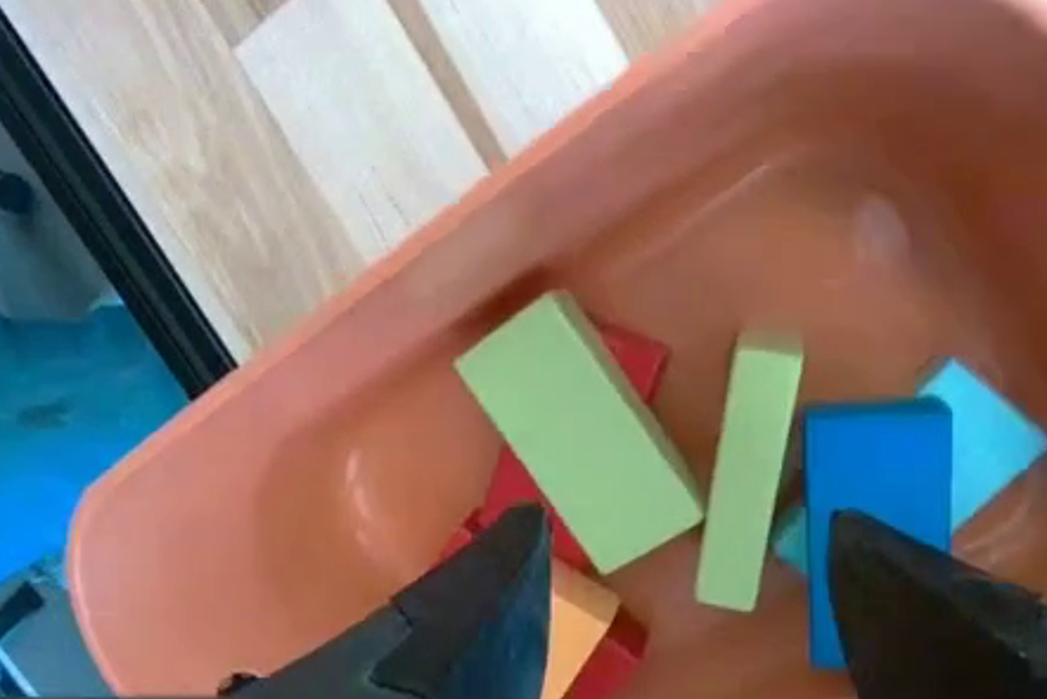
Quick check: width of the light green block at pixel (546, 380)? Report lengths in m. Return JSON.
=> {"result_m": 0.030}
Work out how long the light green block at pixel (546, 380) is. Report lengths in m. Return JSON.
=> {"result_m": 0.061}
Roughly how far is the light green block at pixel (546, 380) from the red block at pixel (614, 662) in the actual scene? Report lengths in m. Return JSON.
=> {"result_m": 0.078}
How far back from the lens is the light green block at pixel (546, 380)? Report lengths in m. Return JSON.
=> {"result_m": 0.173}
